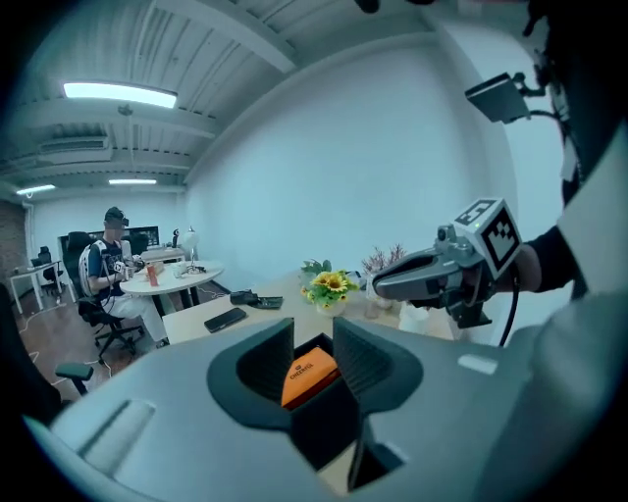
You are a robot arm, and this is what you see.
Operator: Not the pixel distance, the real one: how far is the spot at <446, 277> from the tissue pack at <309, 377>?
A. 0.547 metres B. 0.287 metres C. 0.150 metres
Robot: B
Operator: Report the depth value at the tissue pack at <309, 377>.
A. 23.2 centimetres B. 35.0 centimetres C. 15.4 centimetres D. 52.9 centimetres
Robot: A
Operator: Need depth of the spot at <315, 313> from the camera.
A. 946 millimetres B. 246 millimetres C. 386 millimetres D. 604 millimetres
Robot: D
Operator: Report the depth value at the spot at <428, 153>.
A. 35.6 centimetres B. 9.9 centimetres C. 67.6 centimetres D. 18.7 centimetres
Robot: C
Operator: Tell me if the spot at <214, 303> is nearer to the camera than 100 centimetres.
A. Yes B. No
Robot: A
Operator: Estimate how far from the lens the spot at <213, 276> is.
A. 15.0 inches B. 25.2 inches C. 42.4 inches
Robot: C
